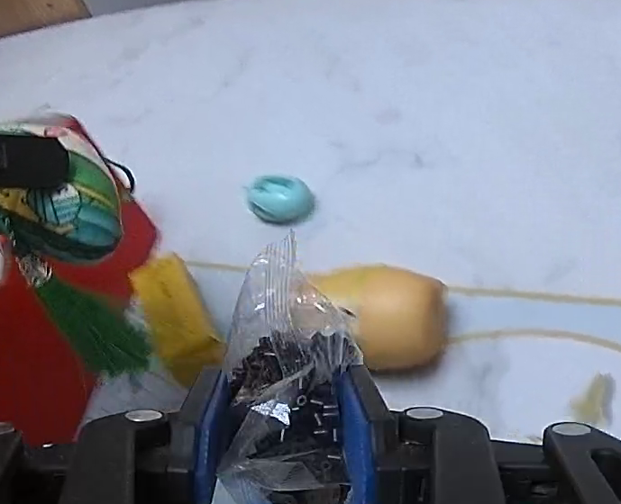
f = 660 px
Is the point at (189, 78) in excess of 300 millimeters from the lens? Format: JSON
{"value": true}

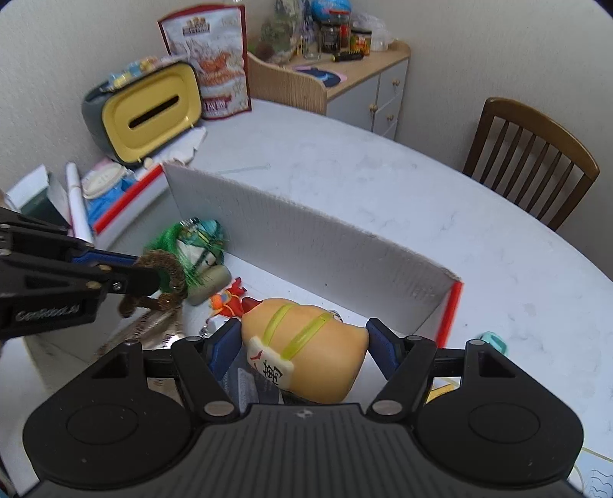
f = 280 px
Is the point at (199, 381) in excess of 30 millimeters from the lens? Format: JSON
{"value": true}

